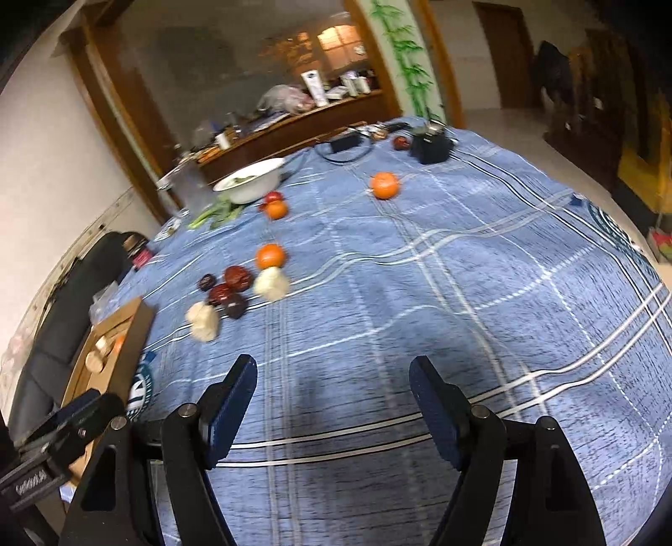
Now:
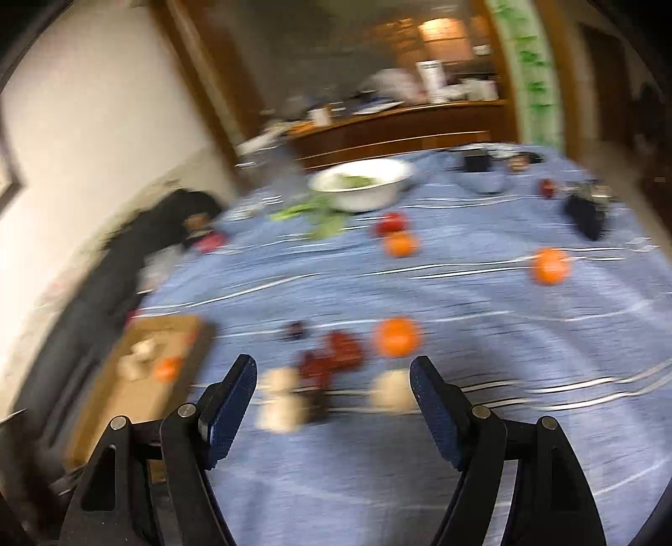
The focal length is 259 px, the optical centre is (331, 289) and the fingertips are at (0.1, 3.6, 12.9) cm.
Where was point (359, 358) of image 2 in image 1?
[249, 279]
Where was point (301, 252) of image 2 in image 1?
[209, 237]
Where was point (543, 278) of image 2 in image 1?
[379, 192]
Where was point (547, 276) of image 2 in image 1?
[381, 190]
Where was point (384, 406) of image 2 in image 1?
[261, 293]
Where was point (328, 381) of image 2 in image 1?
[228, 296]
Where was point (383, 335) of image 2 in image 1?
[260, 257]
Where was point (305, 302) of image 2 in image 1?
[214, 265]
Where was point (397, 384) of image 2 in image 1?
[266, 276]
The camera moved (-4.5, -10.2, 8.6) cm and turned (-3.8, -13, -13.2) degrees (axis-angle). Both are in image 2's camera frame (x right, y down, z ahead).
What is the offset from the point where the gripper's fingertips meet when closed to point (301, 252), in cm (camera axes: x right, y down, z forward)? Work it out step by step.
Same point in image 1: (209, 237)
Lens distortion: too large to triangulate
Depth ≈ 35.7 cm
Right of the camera ≈ -4.3 cm
Down from the camera ≈ -5.3 cm
From the fingertips = (right, down, depth) − fingertips = (-4.3, -5.3, 35.7) − (0.1, 3.6, 12.9) = (-4.4, -8.9, 22.8) cm
Between the fingers? no
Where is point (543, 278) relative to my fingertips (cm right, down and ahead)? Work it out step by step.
Same point in image 1: (379, 192)
Lens distortion: noticeable, but triangulation still works here
With the camera's turn undone = (379, 192) rotated by (3.8, 13, 13.2) degrees = (472, 185)
Disparity in y = 185 − 278 = -93 px
Pixels from centre = 185 − 289 = -104 px
Depth = (focal length × move down − pixels from centre × move ahead) / disparity = (259 × (-10.2) − (-104) × 8.6) / (-93) = (-2641.8 − (-894.4)) / (-93) = -1747.4 / (-93) = 18.8 cm
Right of the camera ≈ 20.6 cm
Down from the camera ≈ -1.1 cm
From the fingertips = (right, down, depth) − fingertips = (20.6, -1.1, 18.8) − (0.1, 3.6, 12.9) = (20.5, -4.7, 5.9) cm
Between the fingers? no
